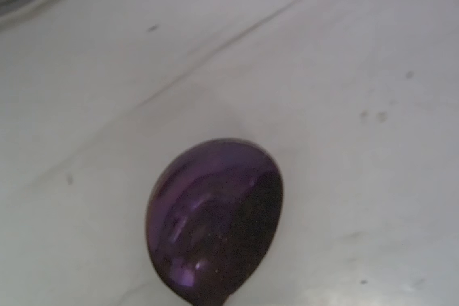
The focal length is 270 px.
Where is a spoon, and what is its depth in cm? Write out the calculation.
Position in the image: (215, 198)
Opposite edges: (146, 224), (254, 270)
Apparent size = sqrt((254 - 146)^2 + (270 - 224)^2) = 117 px
True size: about 3.7 cm
Depth = focal length * true size / apparent size = 270 * 3.7 / 117 = 8.5 cm
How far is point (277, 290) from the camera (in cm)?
9.0
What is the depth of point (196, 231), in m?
0.08
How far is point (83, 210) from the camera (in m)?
0.09
